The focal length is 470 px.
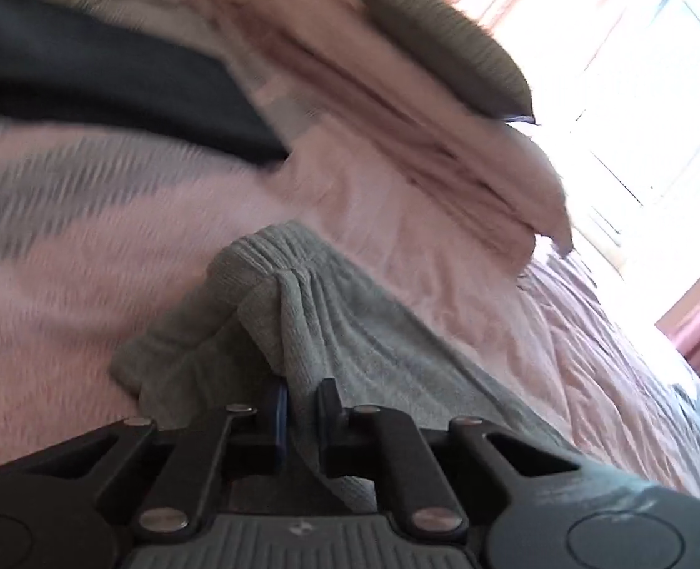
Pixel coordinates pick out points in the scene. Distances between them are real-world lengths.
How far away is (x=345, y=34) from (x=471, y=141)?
270mm

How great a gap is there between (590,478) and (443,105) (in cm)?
72.6

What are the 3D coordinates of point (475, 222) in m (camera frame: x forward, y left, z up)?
(0.709, -0.196, 0.095)

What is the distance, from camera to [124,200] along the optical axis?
9.88 inches

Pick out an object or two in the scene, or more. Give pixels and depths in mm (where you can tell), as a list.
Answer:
- grey knitted garment [350,327]
- pink pillow [439,151]: 712 mm
- folded dark garment [95,76]: 305 mm
- grey pillow [445,44]: 687 mm

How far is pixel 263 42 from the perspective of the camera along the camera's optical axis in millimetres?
681

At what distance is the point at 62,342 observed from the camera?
0.546 feet

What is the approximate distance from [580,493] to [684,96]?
297.9 cm

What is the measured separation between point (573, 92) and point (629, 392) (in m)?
2.072

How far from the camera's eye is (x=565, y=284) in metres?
0.919

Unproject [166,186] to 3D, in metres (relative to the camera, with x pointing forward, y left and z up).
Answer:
(0.288, 0.120, 0.065)

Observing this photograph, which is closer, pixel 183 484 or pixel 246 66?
pixel 183 484

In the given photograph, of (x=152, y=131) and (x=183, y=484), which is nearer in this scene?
(x=183, y=484)

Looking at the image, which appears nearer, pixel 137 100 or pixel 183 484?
pixel 183 484

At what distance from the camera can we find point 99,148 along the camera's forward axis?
0.267 meters

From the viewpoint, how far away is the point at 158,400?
16.5 cm

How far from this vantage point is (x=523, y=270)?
2.310ft

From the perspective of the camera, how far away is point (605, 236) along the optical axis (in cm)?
254.5
